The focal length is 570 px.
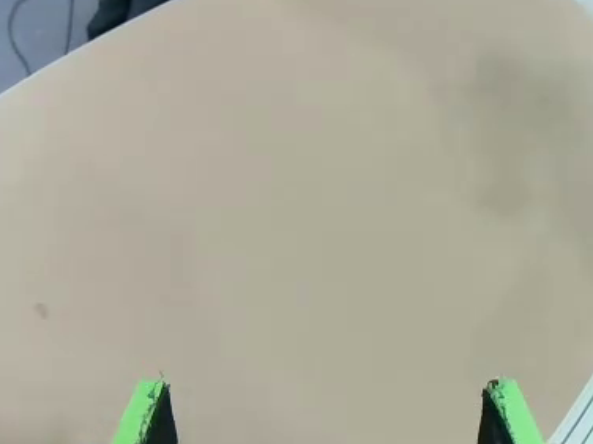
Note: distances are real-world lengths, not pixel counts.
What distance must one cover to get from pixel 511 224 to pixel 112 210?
0.412 metres

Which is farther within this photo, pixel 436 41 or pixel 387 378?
pixel 436 41

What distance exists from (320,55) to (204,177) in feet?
0.640

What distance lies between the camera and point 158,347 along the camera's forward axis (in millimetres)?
455

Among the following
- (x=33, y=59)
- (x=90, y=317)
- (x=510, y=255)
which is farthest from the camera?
(x=33, y=59)

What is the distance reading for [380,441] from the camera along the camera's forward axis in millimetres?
474

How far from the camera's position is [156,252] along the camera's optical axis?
1.582ft

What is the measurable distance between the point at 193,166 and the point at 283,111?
0.362 feet

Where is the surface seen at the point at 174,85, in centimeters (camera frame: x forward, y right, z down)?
(53.9, -12.1, -13.3)

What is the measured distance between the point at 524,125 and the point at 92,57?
0.498 metres

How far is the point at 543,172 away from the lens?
0.632 m

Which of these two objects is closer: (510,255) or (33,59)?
(510,255)

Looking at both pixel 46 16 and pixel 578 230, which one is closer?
pixel 578 230

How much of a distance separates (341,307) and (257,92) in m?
0.229

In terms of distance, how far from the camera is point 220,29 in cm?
57.5

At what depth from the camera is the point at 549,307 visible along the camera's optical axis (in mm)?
570

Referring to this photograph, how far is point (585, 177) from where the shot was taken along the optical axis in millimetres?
652

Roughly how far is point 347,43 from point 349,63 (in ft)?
0.094

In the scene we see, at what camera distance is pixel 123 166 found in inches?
19.64

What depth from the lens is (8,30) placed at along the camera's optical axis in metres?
1.460

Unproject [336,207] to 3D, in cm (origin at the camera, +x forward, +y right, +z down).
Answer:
(54.2, 3.8, -1.4)

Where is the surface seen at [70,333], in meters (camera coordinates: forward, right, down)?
(0.440, -0.188, 0.090)

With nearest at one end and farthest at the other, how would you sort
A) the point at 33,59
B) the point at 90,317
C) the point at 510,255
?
the point at 90,317 < the point at 510,255 < the point at 33,59
